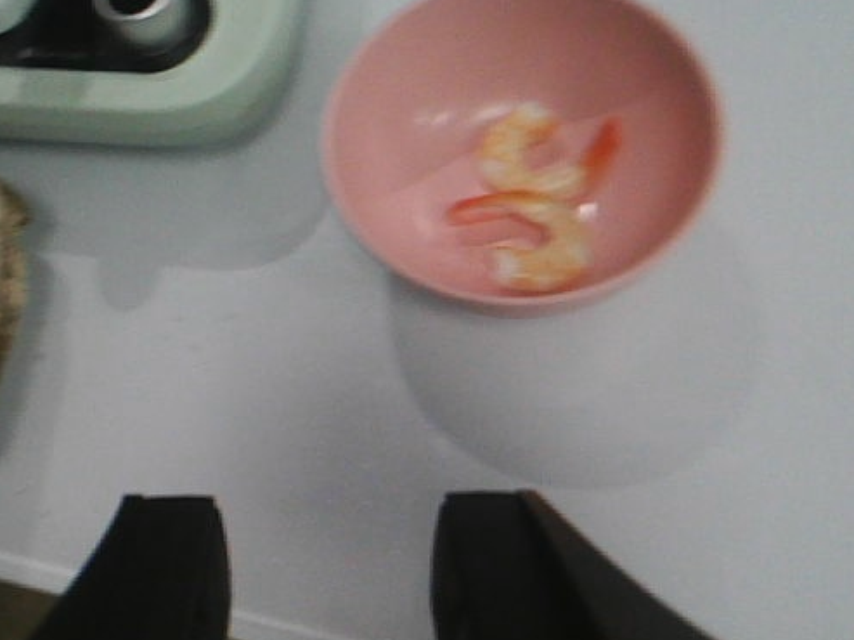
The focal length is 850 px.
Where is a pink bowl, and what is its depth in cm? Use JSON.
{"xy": [487, 44], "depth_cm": 33.2}
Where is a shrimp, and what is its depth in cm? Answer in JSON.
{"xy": [522, 267], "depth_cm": 31.7}
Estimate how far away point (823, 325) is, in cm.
30.3
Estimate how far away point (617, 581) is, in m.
0.092
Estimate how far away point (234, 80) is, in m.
0.328
